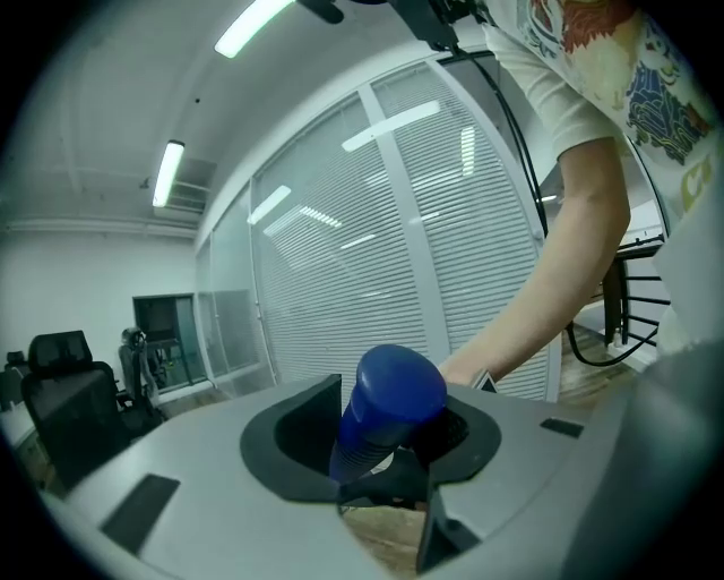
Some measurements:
farther from camera (pixel 439,361 vs pixel 360,287): pixel 360,287
pixel 324,146 range from camera (centimetres): 91
pixel 438,211 depth from viewpoint (centimetres): 65
camera-to-pixel 446,273 distance (centimetres): 65
Euclidean distance pixel 439,361 to pixel 324,146 (centimetres): 139
pixel 458,198 distance to camera (centimetres): 61
Euclidean distance pixel 360,287 to pixel 438,211 (centimetres): 49
